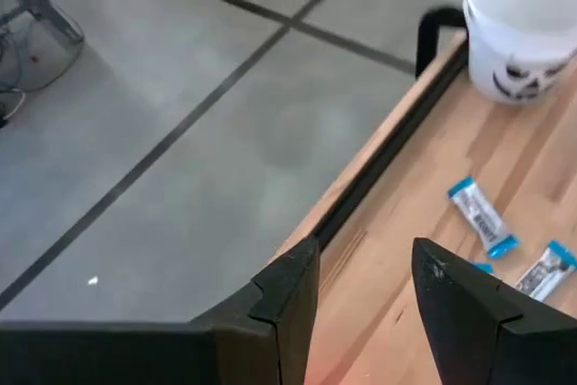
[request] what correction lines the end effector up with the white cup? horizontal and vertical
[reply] right 18.4 centimeters, then up 8.9 centimeters
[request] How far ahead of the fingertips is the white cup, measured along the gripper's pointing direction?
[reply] 28.3 centimeters
